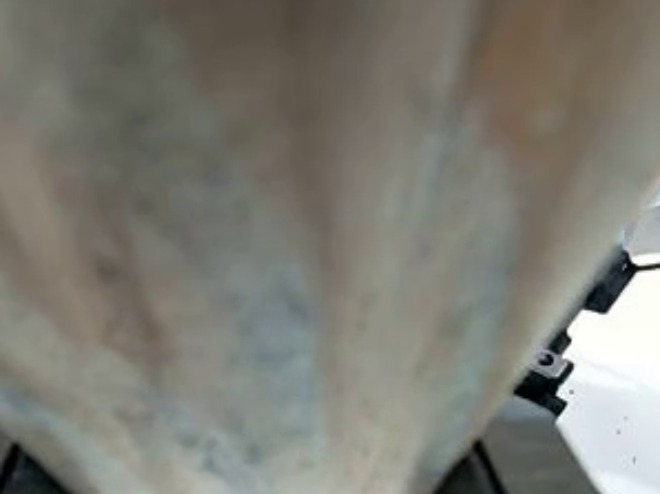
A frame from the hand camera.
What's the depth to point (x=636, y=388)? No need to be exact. About 40 centimeters.
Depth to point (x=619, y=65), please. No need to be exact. About 4 centimeters.
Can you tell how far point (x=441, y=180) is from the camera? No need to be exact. About 5 centimeters.
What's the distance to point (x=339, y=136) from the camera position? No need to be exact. About 4 centimeters.
